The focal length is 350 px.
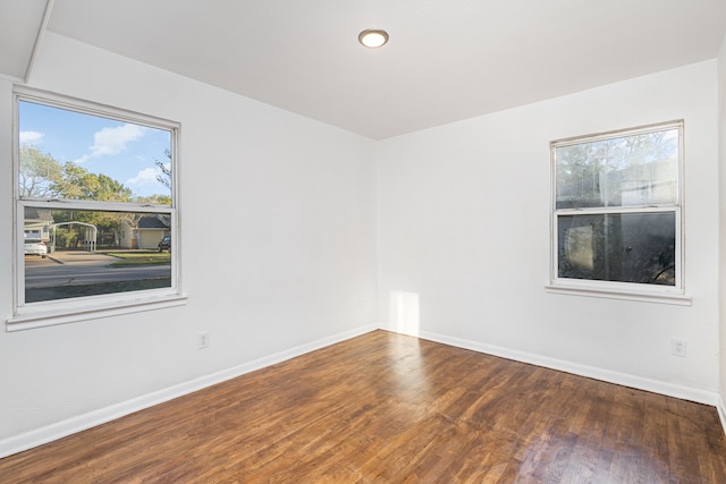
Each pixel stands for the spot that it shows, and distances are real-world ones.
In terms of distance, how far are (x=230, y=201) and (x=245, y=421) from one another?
70.9 inches

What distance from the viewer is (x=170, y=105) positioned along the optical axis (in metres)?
2.72

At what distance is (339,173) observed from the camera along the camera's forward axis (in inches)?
164

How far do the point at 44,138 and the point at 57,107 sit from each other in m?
0.23

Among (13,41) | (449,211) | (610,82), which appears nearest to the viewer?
(13,41)

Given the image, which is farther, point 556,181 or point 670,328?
point 556,181

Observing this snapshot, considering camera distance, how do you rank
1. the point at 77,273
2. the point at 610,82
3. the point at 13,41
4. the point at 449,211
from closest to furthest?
the point at 13,41, the point at 77,273, the point at 610,82, the point at 449,211

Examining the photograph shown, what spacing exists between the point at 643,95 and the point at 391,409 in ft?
10.5

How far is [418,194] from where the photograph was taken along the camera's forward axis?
4.27m

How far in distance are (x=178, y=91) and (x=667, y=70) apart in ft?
12.7

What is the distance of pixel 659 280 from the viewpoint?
2832 millimetres

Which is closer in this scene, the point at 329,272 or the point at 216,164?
the point at 216,164

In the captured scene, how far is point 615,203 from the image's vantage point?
302cm

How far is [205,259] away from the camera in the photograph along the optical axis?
294cm

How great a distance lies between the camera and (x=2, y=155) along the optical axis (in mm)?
2035

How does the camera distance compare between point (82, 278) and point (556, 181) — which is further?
point (556, 181)

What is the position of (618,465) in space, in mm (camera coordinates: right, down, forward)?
(1421, 1241, 1917)

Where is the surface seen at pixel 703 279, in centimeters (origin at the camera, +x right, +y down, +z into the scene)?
(256, 28, 259)

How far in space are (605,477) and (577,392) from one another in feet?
3.49

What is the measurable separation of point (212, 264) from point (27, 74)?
5.44 feet

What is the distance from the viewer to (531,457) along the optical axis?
1.99 m

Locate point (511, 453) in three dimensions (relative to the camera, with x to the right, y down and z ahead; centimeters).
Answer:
(87, 124, 202)

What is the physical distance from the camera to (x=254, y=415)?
2.46 m
